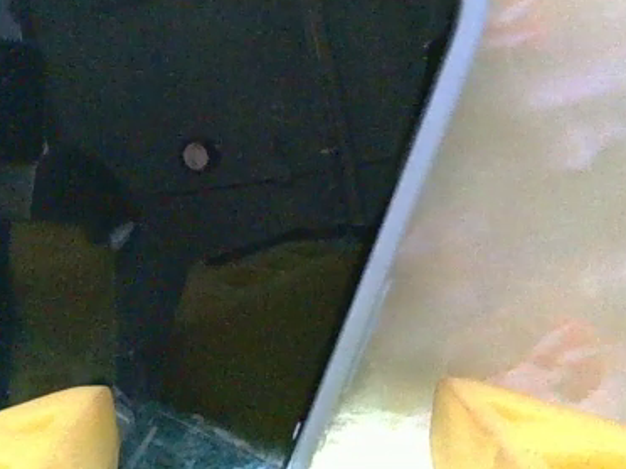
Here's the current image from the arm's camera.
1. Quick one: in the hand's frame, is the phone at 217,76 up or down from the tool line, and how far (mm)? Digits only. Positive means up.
44
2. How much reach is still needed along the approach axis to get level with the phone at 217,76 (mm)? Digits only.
19
